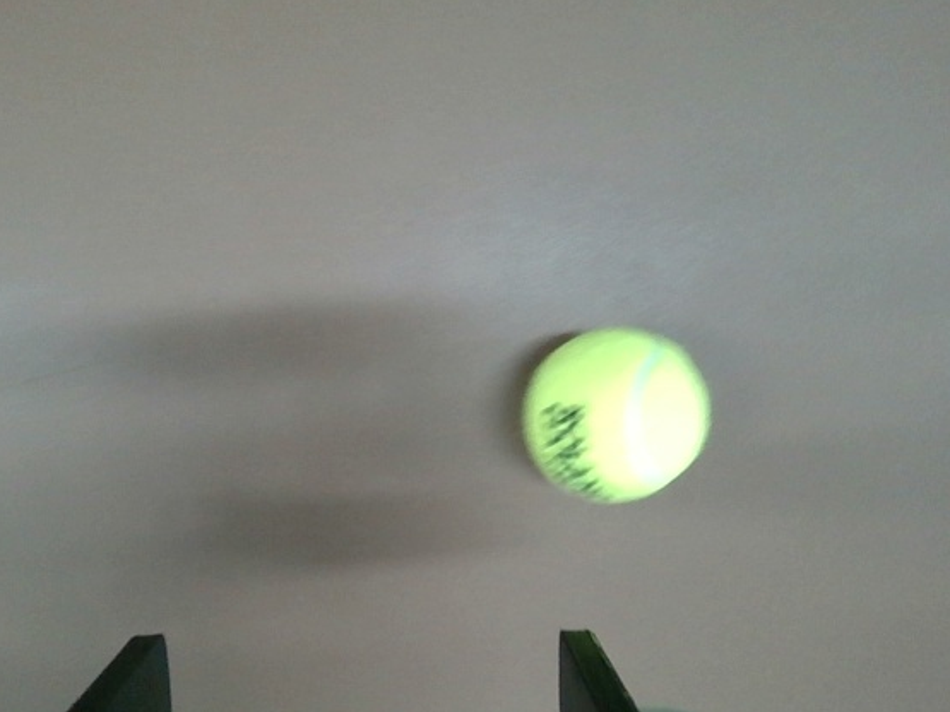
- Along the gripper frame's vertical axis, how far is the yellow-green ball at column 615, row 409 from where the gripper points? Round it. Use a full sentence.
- The gripper's vertical error to the yellow-green ball at column 615, row 409, expressed in its own frame, is 5 centimeters up.
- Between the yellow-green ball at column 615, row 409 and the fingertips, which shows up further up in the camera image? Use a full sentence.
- In the camera image, the yellow-green ball at column 615, row 409 appears further up.
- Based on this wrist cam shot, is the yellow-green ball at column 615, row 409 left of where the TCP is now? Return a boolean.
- false
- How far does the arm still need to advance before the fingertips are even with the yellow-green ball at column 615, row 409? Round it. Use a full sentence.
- The remaining forward travel before the fingers are even with the yellow-green ball at column 615, row 409 is 10 centimeters.
